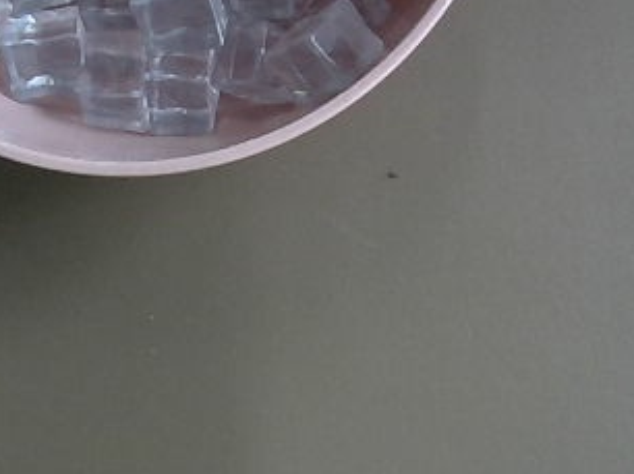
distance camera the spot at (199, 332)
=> About 33.9 cm.
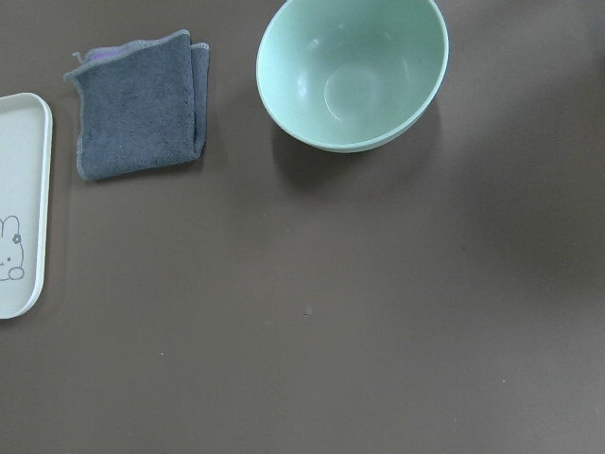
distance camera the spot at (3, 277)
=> About 41.8 cm.
